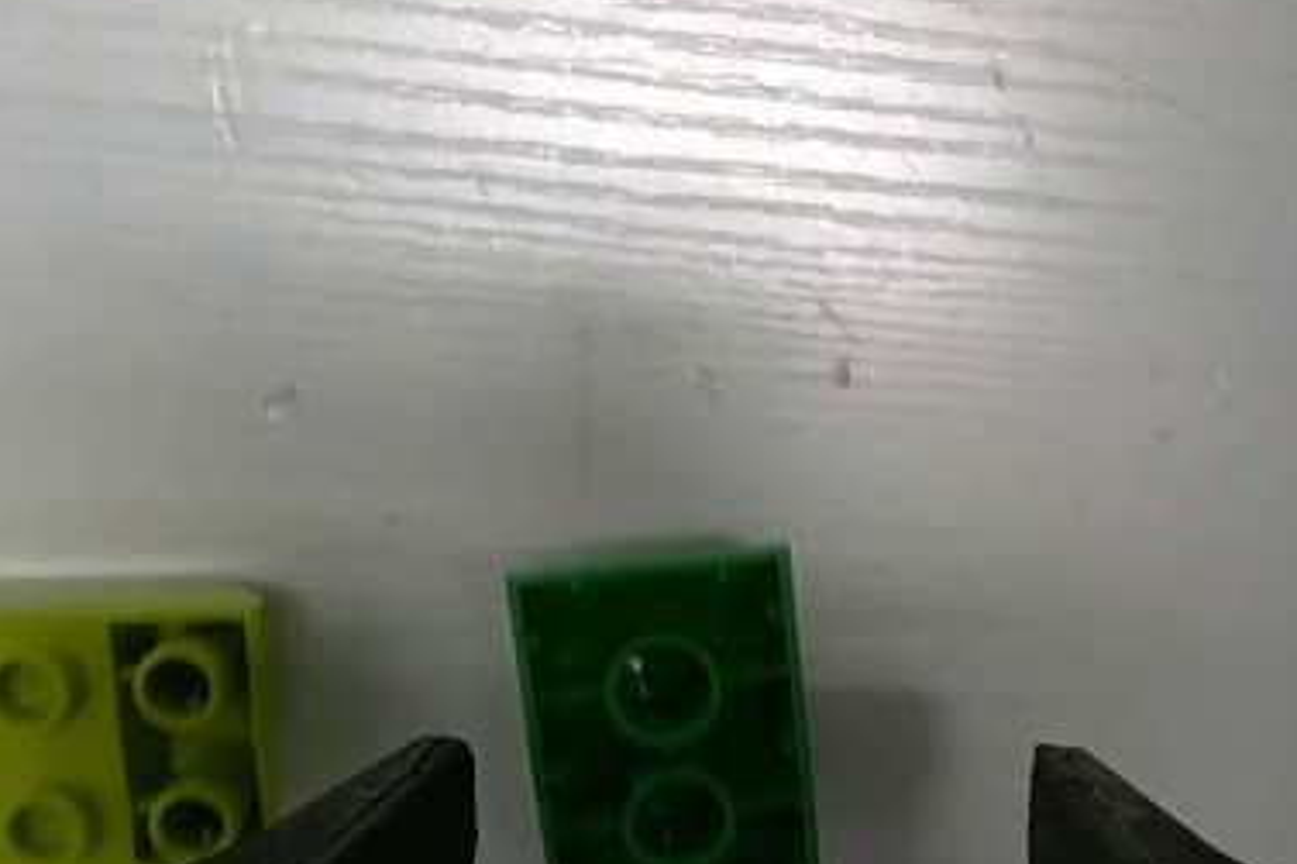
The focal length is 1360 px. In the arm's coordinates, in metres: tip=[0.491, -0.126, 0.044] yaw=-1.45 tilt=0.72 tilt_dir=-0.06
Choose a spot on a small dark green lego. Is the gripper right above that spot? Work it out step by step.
Small dark green lego: at (662, 676)
Spot straight below the gripper: (736, 754)
Gap right in the image ~ -0.008 m
Gap up in the image ~ 0.009 m
Image right, in the arm's axes = (cos(yaw), sin(yaw)) = (cos(-1.45), sin(-1.45)) = (0.121, -0.993)
Image up, in the arm's axes = (-sin(yaw), cos(yaw)) = (0.993, 0.121)
Move = gap right * image right + gap up * image up = -0.008 * (0.121, -0.993) + 0.009 * (0.993, 0.121) = (0.008, 0.009) m
New position = tip + move = (0.491, -0.126) + (0.008, 0.009) = (0.499, -0.117) m
Length of the move = sqrt(0.008**2 + 0.009**2) = 0.012 m
Lined up (within 0.02 m)? 0.012 < 0.02, so yes
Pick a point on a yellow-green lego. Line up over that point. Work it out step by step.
Yellow-green lego: at (18, 728)
Spot straight below the gripper: (736, 754)
Gap right in the image ~ -0.078 m
Gap up in the image ~ 0.006 m
Image right, in the arm's axes = (cos(yaw), sin(yaw)) = (cos(-1.45), sin(-1.45)) = (0.121, -0.993)
Image up, in the arm's axes = (-sin(yaw), cos(yaw)) = (0.993, 0.121)
Move = gap right * image right + gap up * image up = -0.078 * (0.121, -0.993) + 0.006 * (0.993, 0.121) = (-0.003, 0.078) m
New position = tip + move = (0.491, -0.126) + (-0.003, 0.078) = (0.488, -0.048) m
Length of the move = sqrt((-0.003)**2 + 0.078**2) = 0.078 m
Already lined up (within 0.02 m)? 0.078 >= 0.02, so no
